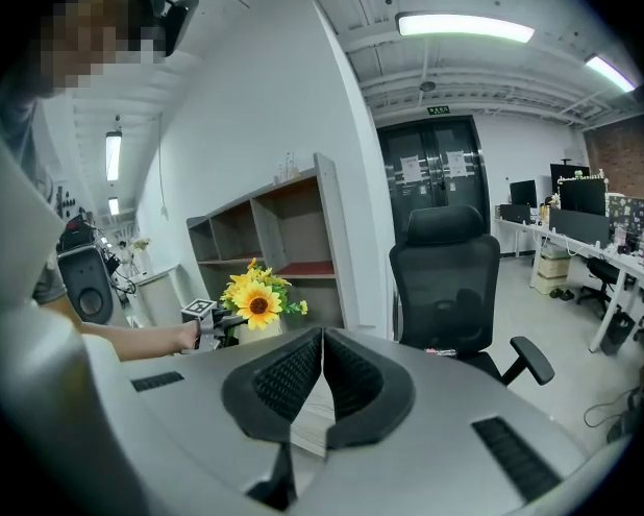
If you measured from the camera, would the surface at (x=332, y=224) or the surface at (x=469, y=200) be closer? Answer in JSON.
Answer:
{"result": "surface at (x=332, y=224)"}
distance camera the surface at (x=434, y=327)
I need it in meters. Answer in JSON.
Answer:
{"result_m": 0.542}
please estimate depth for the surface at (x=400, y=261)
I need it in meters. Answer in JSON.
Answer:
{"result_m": 0.569}
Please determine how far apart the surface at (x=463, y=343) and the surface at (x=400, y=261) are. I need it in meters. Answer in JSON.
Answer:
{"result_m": 0.461}
